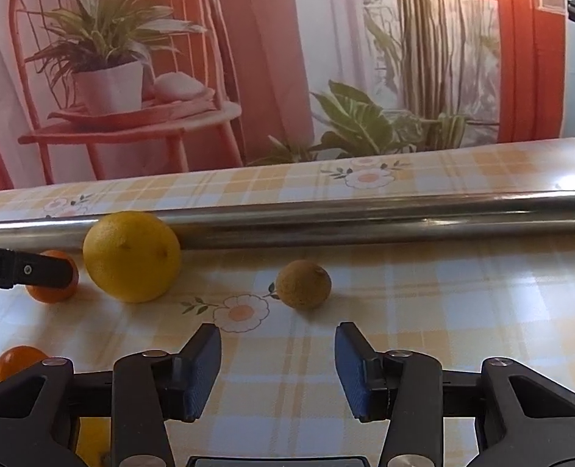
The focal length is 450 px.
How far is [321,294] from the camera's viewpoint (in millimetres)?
233

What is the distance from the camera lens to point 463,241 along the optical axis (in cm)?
26.5

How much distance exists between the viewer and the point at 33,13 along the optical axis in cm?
63.3

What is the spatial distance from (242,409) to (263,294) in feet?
0.255

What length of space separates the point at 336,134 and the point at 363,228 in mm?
444

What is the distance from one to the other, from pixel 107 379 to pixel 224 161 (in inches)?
26.80

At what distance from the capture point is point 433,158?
1.227 feet

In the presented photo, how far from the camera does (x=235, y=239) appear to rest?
0.285m

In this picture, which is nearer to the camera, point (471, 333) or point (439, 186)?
point (471, 333)

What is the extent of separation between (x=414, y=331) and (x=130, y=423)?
17.3cm

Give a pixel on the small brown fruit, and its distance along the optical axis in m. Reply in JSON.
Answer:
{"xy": [303, 283], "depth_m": 0.230}

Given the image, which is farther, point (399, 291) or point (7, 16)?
point (7, 16)

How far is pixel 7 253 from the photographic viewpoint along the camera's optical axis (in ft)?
0.635

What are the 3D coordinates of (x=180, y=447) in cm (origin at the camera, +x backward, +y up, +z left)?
(-18.0, -9.3, 4.6)

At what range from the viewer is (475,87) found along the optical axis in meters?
0.582

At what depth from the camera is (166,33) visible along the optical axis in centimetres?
63.4

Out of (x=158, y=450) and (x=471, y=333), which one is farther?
(x=471, y=333)

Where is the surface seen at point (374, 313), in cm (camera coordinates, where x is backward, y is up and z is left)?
(-23.2, -4.1, -4.5)
